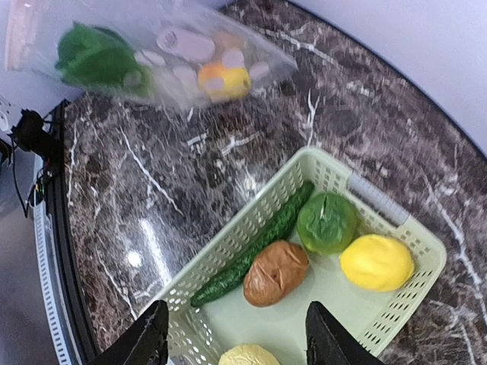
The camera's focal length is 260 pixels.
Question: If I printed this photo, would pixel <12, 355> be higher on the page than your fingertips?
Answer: No.

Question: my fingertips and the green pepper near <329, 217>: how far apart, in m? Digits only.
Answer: 0.215

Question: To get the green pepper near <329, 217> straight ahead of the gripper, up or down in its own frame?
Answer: down

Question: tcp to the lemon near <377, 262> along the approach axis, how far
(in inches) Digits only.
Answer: 4.7

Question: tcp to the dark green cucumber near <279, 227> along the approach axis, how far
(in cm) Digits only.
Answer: 20.3

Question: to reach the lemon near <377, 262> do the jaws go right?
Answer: Yes.

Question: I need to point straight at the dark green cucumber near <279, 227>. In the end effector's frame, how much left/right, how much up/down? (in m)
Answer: 0.053 right, 0.101 down

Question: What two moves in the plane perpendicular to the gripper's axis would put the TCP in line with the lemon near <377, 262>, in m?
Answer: 0.148 right, 0.092 down

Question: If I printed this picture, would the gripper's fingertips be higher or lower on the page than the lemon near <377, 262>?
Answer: Lower.

